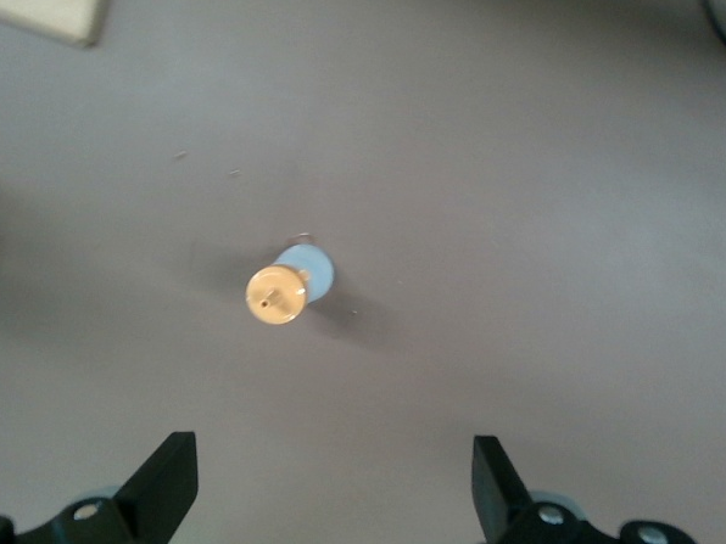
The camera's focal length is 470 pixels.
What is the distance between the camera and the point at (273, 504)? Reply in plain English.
Maybe 62.4 cm.
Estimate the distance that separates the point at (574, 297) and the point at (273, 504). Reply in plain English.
approx 47.2 cm
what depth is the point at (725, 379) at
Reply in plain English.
Looks like 57.4 cm.
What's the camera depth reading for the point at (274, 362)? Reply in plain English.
Maybe 59.8 cm.
